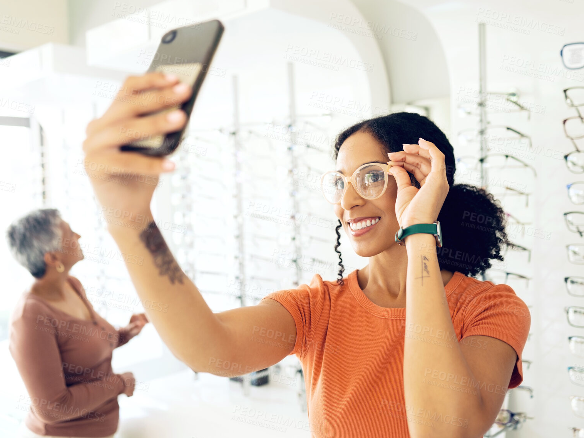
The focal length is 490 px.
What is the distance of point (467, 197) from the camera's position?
1.46 m

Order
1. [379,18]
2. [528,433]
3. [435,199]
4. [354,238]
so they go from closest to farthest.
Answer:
1. [435,199]
2. [354,238]
3. [528,433]
4. [379,18]

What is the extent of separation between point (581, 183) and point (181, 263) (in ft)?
8.54

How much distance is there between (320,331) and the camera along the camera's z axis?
4.13 ft

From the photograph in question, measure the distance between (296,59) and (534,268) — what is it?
5.55ft

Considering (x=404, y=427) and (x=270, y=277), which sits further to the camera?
(x=270, y=277)

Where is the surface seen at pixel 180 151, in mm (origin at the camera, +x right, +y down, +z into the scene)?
(-776, -467, 3389)

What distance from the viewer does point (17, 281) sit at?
473 cm

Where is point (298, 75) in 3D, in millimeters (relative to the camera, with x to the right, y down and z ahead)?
(43, -944, 3196)

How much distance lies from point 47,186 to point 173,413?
2.73 m

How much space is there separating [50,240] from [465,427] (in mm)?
2007

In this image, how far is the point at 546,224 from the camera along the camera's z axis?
88.2 inches

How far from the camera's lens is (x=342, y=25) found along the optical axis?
2.55 metres

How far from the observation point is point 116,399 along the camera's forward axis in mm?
2519

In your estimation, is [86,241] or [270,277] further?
[86,241]

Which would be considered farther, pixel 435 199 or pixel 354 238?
pixel 354 238

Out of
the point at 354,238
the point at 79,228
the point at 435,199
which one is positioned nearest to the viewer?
the point at 435,199

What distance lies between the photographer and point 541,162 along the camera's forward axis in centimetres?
224

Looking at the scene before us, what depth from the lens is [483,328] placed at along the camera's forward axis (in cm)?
106

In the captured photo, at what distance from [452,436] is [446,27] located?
197 cm

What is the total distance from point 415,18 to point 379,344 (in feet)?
8.11

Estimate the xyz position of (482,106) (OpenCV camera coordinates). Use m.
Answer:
(0.87, -0.51, 2.22)

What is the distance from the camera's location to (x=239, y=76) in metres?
3.50
